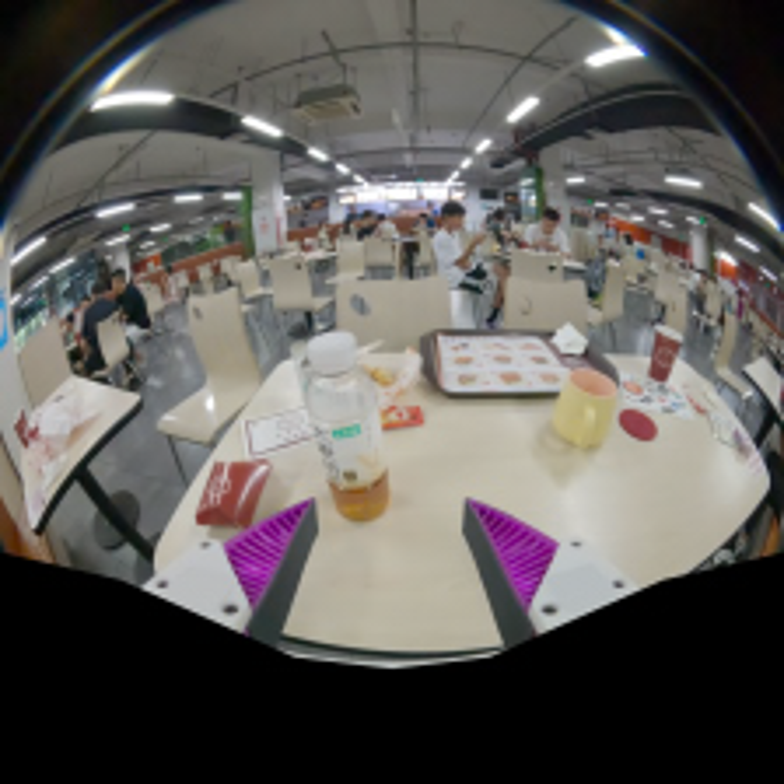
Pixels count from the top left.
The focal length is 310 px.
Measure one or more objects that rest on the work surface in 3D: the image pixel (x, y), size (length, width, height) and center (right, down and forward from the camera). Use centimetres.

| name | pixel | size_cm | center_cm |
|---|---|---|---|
| red food box | [232, 491] | [10.4, 6.8, 5.0] | [-19.6, 13.2, 33.0] |

